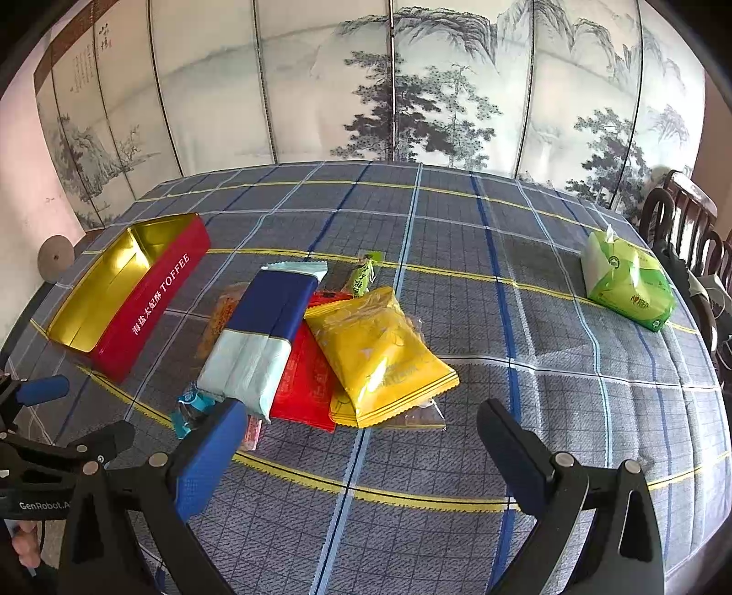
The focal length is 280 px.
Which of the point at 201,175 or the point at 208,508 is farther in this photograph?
the point at 201,175

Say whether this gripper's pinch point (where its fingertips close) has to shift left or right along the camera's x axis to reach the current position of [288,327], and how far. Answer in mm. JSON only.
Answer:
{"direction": "left", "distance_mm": 47}

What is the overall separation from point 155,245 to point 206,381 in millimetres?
347

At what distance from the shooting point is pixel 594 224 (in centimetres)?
37.8

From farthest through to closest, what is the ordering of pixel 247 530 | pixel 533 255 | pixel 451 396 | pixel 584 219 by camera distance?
pixel 584 219 → pixel 533 255 → pixel 451 396 → pixel 247 530

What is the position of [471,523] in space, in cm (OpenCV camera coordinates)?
(6.8, 12.7, 12.8)

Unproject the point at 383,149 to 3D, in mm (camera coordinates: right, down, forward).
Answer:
(81, -598, 882)

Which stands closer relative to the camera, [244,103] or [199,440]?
[199,440]

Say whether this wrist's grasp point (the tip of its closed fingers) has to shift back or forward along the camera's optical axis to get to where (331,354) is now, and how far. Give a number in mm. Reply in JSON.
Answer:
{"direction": "forward", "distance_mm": 43}

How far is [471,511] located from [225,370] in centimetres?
17.7

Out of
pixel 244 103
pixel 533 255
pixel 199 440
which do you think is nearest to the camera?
pixel 199 440

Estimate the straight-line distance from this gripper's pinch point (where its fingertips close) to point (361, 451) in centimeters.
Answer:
6.4

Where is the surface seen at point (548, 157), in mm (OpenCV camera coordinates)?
(722, -612, 775)

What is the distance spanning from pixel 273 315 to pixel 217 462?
0.389ft

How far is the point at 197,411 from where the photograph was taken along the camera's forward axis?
0.168m

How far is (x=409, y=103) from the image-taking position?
28.82 inches

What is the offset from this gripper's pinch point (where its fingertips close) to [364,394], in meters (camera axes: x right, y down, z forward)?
(0.001, 0.008, 0.025)

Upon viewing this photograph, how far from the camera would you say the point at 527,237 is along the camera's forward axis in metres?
0.327

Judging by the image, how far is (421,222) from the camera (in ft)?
1.137

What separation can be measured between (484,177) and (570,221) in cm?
19.3

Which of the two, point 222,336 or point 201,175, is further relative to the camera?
point 201,175

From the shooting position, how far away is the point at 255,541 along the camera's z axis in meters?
0.124

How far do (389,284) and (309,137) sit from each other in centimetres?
93.7

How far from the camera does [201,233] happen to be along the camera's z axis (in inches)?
12.41

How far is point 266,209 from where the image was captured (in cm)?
39.8

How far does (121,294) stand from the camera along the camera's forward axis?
28.7 centimetres

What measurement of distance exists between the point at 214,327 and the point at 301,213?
22.7cm
